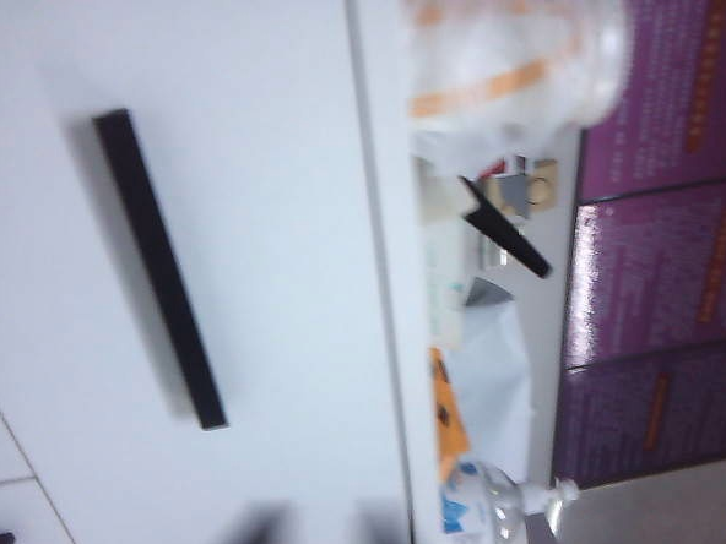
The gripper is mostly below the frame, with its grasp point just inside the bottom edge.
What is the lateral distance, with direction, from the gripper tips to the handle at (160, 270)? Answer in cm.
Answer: 8 cm to the left.
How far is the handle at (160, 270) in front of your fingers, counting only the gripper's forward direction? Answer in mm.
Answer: 143 mm.
